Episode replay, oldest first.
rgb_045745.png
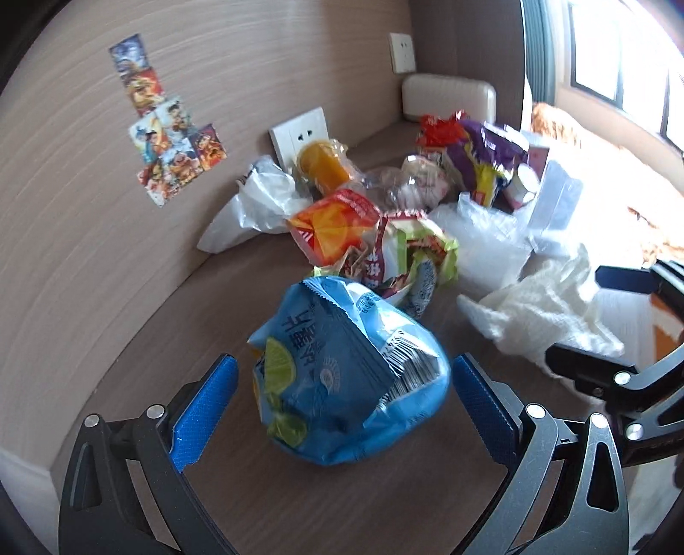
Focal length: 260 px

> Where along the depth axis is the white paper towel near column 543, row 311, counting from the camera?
11.5 centimetres
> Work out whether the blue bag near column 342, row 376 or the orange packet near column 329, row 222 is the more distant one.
the orange packet
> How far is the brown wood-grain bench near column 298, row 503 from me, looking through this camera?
10.7 centimetres
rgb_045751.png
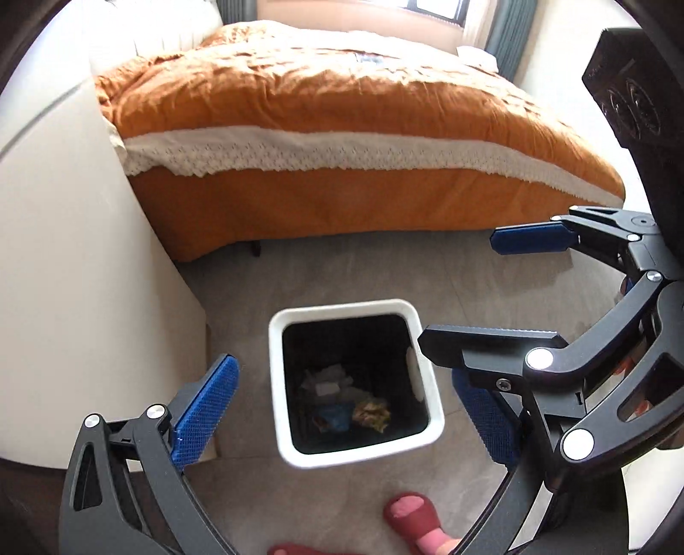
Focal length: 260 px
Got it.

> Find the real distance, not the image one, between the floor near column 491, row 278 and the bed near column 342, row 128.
69.8 centimetres
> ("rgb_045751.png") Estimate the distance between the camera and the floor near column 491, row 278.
80.1 centimetres
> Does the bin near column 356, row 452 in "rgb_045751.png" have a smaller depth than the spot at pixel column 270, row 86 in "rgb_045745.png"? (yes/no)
no
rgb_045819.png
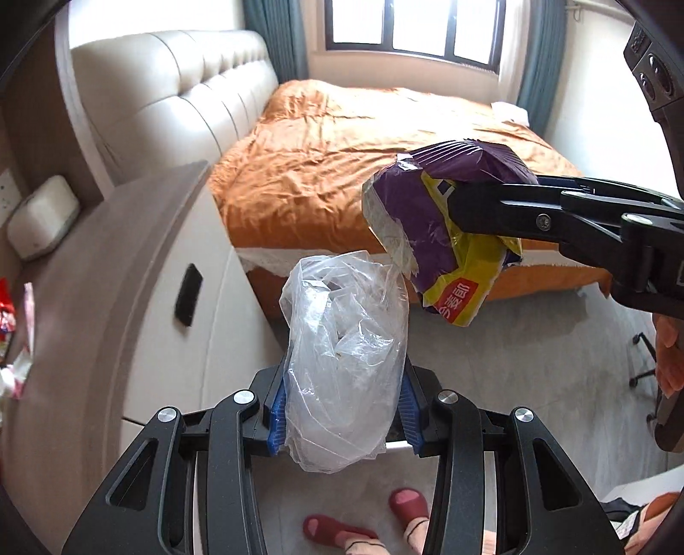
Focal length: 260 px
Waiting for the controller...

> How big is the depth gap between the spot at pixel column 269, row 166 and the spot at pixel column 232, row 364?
38.2 centimetres
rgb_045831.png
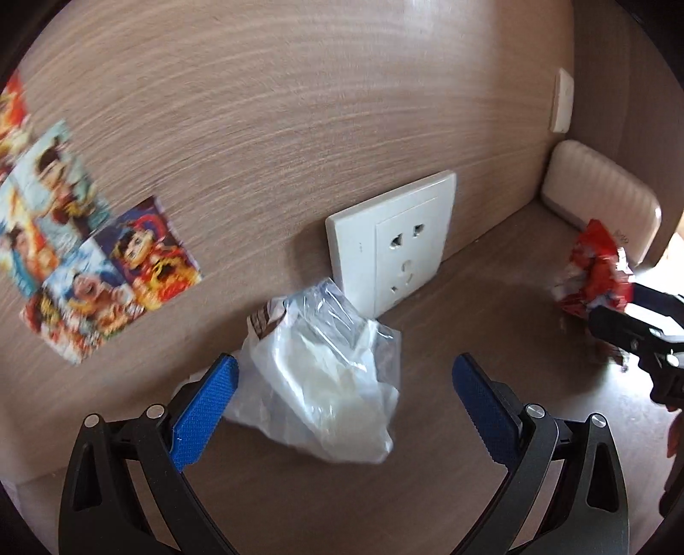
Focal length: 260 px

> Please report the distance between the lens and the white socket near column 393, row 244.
13.3 centimetres
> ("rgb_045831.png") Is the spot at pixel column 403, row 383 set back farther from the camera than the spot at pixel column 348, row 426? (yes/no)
yes
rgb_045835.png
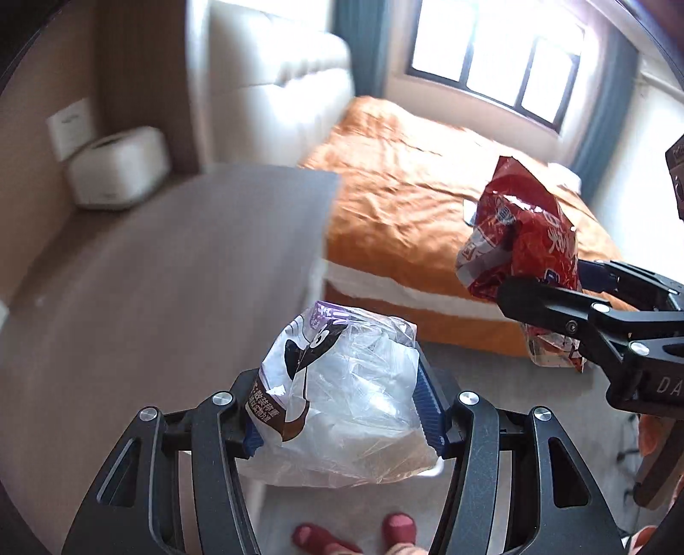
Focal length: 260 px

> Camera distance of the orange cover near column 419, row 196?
84.4 centimetres
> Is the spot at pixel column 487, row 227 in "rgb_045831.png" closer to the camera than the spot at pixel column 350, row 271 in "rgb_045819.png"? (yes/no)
no
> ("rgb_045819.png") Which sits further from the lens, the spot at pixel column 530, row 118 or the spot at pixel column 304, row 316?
the spot at pixel column 530, row 118
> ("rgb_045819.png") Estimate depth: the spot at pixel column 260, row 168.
78.1 centimetres
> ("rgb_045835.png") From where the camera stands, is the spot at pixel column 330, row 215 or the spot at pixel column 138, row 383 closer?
the spot at pixel column 138, row 383
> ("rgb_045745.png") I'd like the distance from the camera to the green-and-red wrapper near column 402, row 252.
12.5 centimetres
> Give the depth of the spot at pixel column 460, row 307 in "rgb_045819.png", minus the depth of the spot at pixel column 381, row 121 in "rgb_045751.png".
-30.4 centimetres
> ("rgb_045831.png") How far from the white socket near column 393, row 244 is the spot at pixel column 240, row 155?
8.7 centimetres
